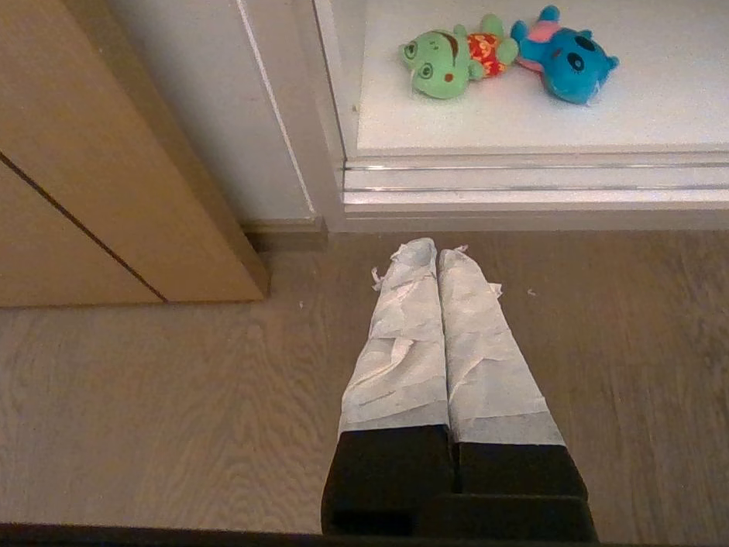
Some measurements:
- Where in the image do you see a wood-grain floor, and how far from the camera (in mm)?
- [701, 366], 697 millimeters
